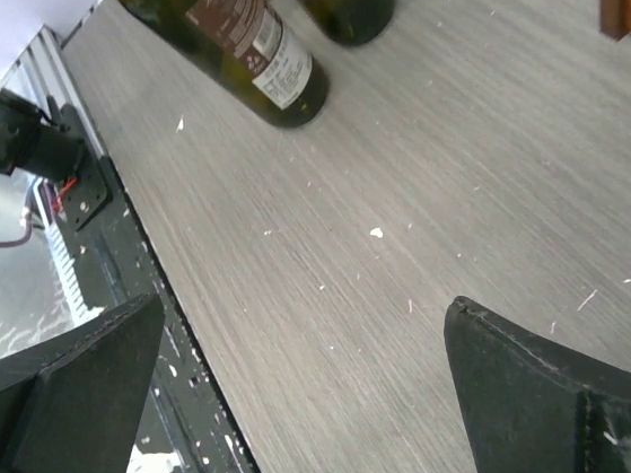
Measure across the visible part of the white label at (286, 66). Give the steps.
Physical size ~ 5.1 cm
Endpoints: (272, 99), (298, 41)
Size in the image = sqrt((298 - 272)**2 + (99 - 41)**2) = 64 px
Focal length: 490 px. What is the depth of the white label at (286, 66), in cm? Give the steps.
Distance = focal length * physical size / size in the image = 490 * 5.1 / 64 = 39.0 cm
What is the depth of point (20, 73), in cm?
77.3
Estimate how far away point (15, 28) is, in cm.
75.8
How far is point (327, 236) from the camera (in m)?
0.411
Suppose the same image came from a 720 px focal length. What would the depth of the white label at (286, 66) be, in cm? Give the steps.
Distance = focal length * physical size / size in the image = 720 * 5.1 / 64 = 57.4 cm
